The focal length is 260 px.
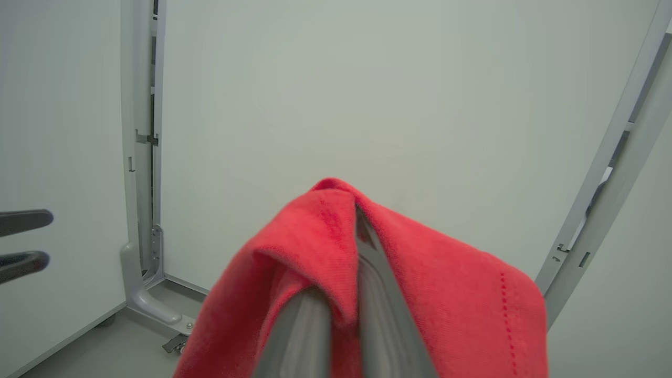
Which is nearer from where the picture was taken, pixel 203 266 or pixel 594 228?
pixel 594 228

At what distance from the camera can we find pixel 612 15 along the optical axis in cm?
40.1

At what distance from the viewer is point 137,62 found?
0.560 meters

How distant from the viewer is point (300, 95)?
56.1 cm

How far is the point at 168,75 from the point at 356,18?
473mm

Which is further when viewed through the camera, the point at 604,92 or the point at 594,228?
the point at 594,228

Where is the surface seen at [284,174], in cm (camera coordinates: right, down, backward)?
(-12.2, -3.3, -62.1)

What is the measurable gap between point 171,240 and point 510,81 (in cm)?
92.8

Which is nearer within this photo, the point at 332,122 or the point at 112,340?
the point at 332,122

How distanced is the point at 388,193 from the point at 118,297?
28.61 inches

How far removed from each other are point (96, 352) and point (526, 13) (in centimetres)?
117.3

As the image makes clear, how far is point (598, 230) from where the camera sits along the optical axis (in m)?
0.491

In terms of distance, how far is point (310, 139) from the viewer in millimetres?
584

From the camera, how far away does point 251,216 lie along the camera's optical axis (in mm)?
671

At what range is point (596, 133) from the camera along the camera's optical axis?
1.494 feet

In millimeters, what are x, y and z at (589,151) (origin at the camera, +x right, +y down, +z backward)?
(477, -70, -465)

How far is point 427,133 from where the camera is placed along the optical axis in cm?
52.3
